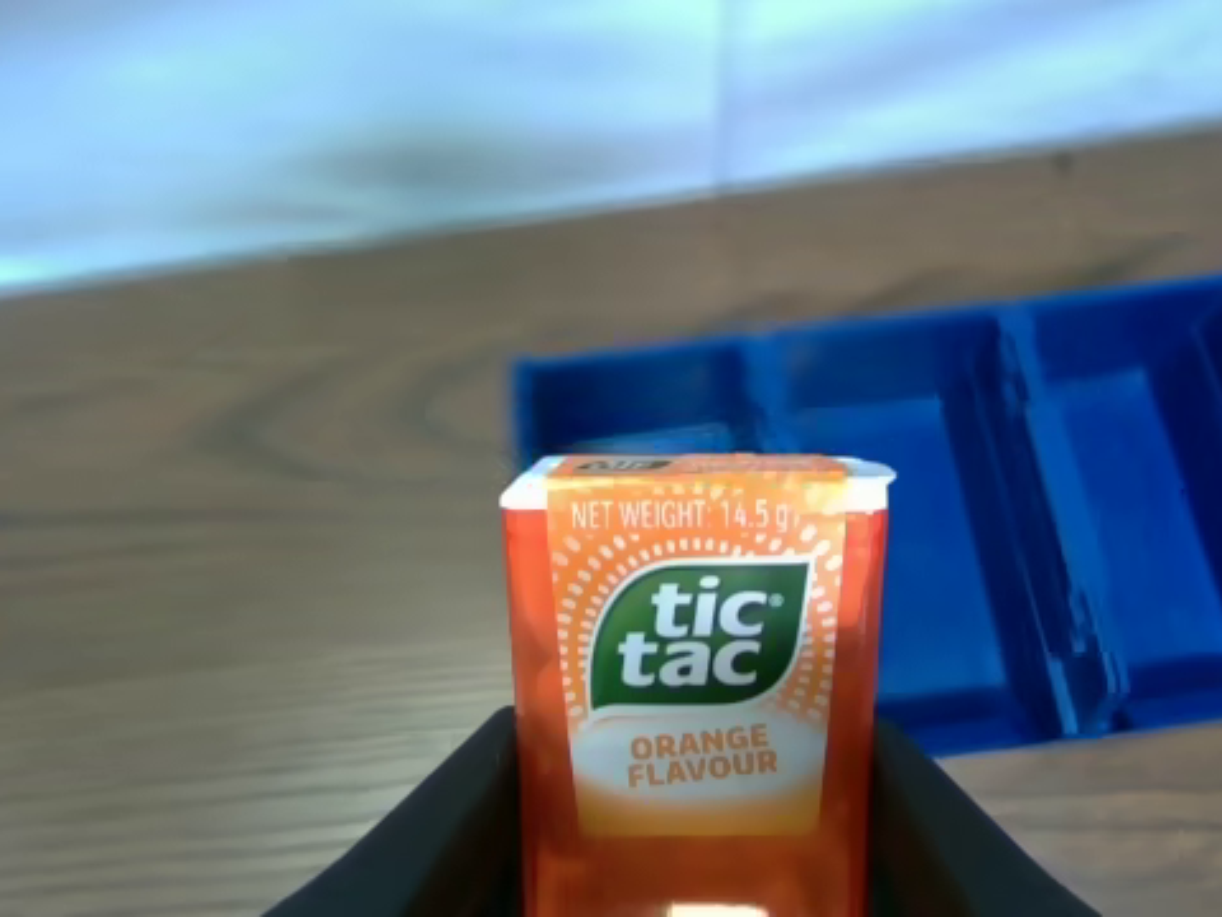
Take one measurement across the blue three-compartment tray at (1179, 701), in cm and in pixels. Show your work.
Real size: about 17.0 cm
Opposite edges: (927, 315), (980, 750)
Size in the image = sqrt((980 - 927)^2 + (750 - 315)^2) = 438 px
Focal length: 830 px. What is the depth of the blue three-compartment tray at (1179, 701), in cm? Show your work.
Distance from the camera = focal length * real size / size in the image = 830 * 17.0 / 438 = 32.2 cm
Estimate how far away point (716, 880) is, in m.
0.080
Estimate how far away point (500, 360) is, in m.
0.398
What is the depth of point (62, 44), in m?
0.281
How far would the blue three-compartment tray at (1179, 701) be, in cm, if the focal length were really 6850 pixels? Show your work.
Distance from the camera = focal length * real size / size in the image = 6850 * 17.0 / 438 = 265.9 cm
